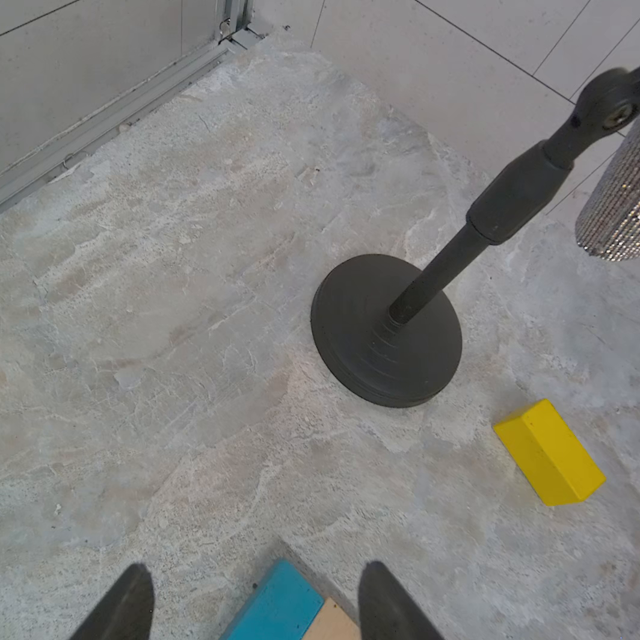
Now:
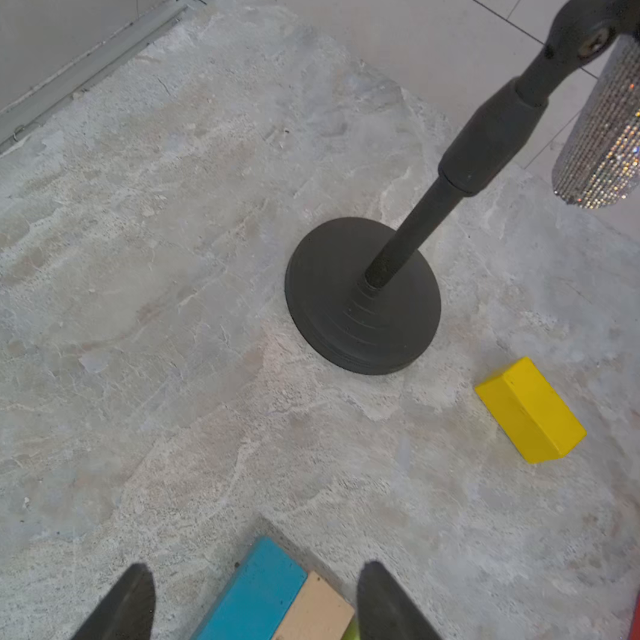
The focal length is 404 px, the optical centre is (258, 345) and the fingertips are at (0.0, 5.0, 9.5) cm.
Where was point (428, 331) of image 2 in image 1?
[449, 368]
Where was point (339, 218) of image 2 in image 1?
[365, 254]
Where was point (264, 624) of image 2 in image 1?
out of view
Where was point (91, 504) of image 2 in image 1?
[118, 515]
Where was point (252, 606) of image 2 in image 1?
[269, 628]
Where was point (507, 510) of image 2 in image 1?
[524, 551]
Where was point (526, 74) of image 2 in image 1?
[553, 139]
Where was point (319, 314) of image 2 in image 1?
[343, 345]
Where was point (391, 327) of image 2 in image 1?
[413, 362]
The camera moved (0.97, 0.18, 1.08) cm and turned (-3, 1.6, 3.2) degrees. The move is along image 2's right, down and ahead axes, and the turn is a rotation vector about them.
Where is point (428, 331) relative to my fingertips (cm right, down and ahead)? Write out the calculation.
Same point in image 1: (449, 368)
Lens distortion: small
Without the rotation = (449, 368) rotated by (3, -1.6, -3.2) degrees = (436, 336)
Parallax in x = 436 - 428 = 8 px, too small to triangulate
Estimated depth ≈ 27.2 cm
Right of the camera = (x - centre x) * depth / focal length = (428 - 258) * 27.2 / 404 = 11.4 cm
Down from the camera = (y - centre y) * depth / focal length = (331 - 345) * 27.2 / 404 = -0.9 cm
Offset = (right, down, depth) - fingertips = (11.4, -0.9, 27.2) - (0.0, 5.0, 9.5) = (11.4, -5.9, 17.7) cm
Between the fingers? no
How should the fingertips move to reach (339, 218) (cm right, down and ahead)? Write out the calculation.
Same point in image 1: (365, 254)
Lens distortion: small
Without the rotation = (365, 254) rotated by (3, -1.6, -3.2) degrees = (349, 227)
Parallax in x = 349 - 339 = 10 px
Pixels from centre = 349 - 258 = 91 px
Depth = (focal length * move right - pixels from centre * move ahead) / parallax = (404 * 0.97 - 91 * 1.08) / 10 = (391.88 - 98.28) / 10 = 293.6 / 10 = 29.4 cm
Right of the camera ≈ 5.9 cm
Down from the camera ≈ -8.7 cm
Offset = (right, down, depth) - fingertips = (5.9, -8.7, 29.4) - (0.0, 5.0, 9.5) = (5.9, -13.7, 19.9) cm
Between the fingers? no
